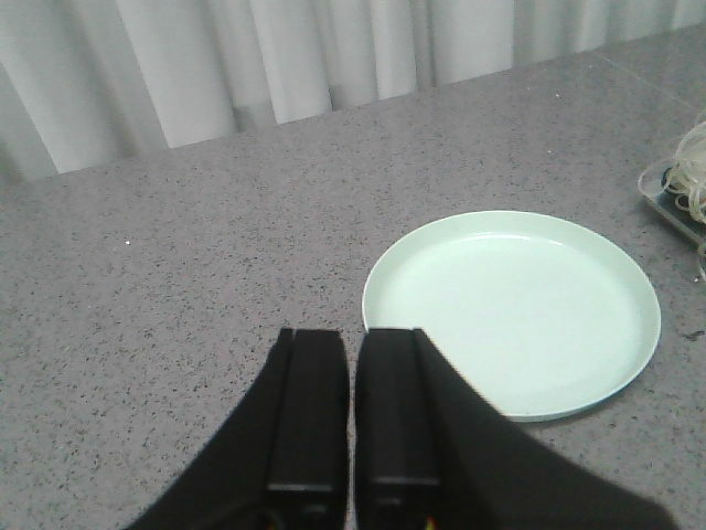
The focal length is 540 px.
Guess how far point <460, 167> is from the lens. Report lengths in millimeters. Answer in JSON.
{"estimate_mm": 521}

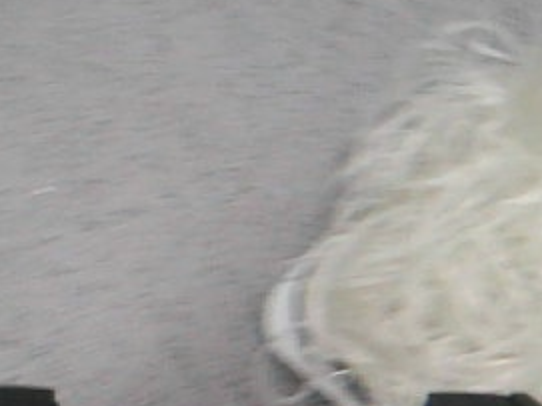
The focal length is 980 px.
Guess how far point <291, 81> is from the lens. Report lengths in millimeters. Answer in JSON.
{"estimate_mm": 403}

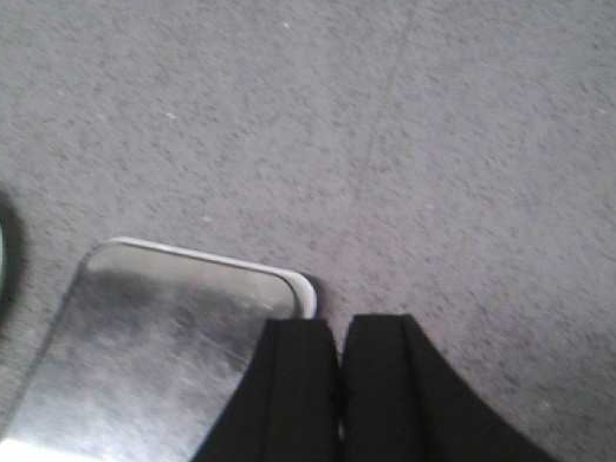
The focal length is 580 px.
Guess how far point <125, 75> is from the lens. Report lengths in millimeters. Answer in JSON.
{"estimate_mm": 460}

